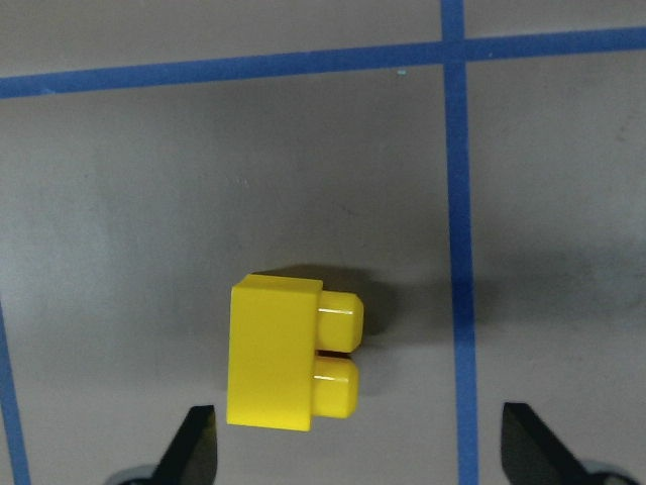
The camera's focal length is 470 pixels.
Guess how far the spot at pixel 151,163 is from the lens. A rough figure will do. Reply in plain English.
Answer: Looking through the camera, the spot at pixel 151,163 is about 226 millimeters away.
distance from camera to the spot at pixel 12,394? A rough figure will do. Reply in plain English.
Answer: The camera sees the spot at pixel 12,394 at a depth of 248 millimeters.
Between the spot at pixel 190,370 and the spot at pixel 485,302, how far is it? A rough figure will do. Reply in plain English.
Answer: The estimated distance from the spot at pixel 190,370 to the spot at pixel 485,302 is 149 millimeters.
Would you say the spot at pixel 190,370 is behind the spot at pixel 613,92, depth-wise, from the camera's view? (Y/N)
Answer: Y
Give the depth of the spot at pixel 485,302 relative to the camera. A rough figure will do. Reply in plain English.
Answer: The spot at pixel 485,302 lies at roughly 220 millimeters from the camera.
